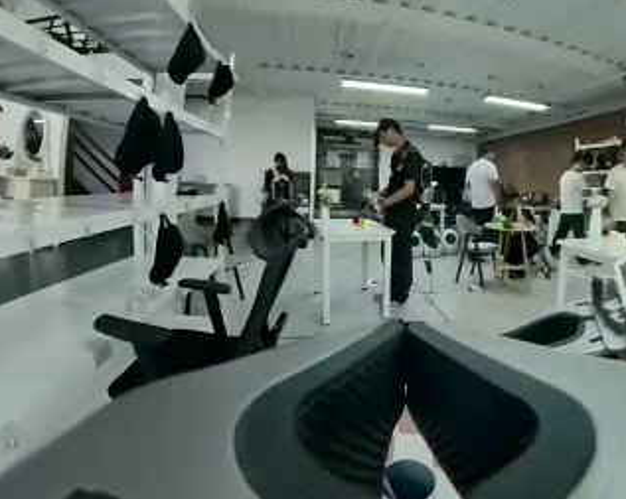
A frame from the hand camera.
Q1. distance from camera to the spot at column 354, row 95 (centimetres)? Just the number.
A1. 425.3

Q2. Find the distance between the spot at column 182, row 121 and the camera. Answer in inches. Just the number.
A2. 51.8

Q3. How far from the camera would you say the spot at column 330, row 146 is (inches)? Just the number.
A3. 183.9

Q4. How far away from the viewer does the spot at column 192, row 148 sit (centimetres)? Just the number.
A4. 514.5

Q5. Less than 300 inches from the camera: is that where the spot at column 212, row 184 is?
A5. yes

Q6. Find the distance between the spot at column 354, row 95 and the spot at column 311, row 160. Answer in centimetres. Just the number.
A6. 133.4

